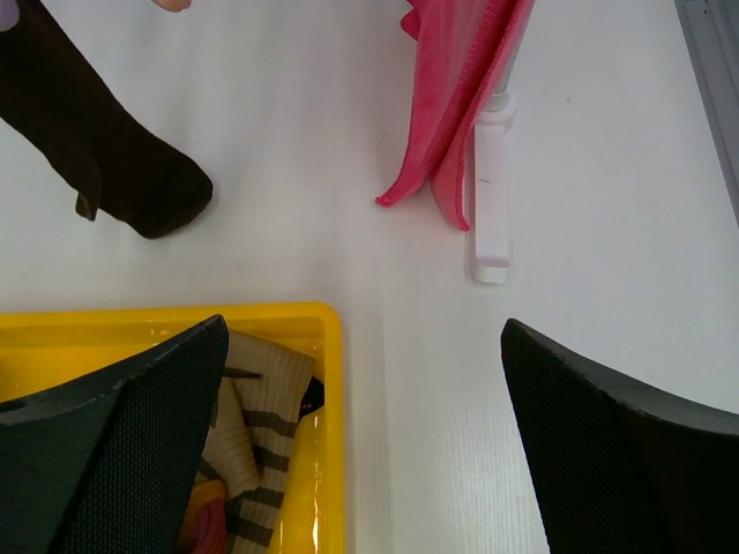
I'm wondering how far point <239, 362> is from point <357, 531>. Answer in mm. A rough figure will do. Reply in plain English.
Answer: Around 154 millimeters, point to point.
In this picture, how far from the camera is point <253, 178> in mm? A rough figure will do. Reply in plain English.
Answer: I'd estimate 432 millimeters.
Is the distance from the camera to point <329, 39> greater than the distance to point <446, 196>?
Answer: yes
Check whether the distance from the camera to point <388, 473> exceeds 700 millimeters.
Answer: no
How far is point <357, 531> from where the picture was taken in mm? A rough figure will do. Reply in plain English.
Answer: Estimated at 335 millimeters.
So how far away from us is point <90, 443> in this picture in mm? A rough figure will do. Reply in plain English.
Answer: I'd estimate 78 millimeters.
